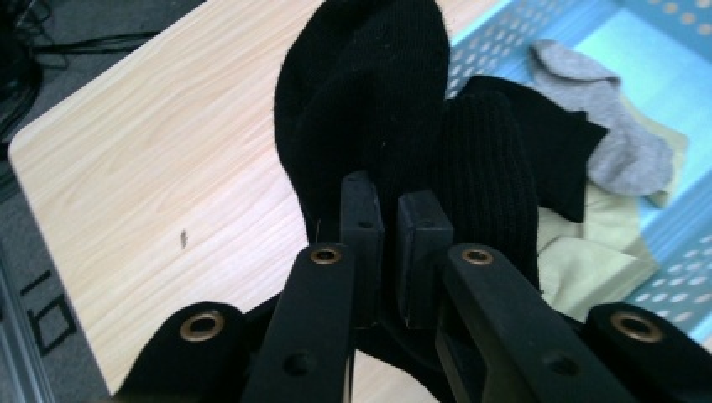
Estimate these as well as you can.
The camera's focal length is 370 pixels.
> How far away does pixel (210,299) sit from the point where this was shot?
30.0 centimetres or so.
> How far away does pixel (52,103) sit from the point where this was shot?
119.5 centimetres or so.
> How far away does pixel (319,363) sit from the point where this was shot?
5.1 centimetres or so.
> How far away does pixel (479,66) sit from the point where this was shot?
29.1 centimetres or so.
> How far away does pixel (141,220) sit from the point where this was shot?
32.8 centimetres or so.
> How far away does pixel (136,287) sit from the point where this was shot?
31.0 centimetres or so.
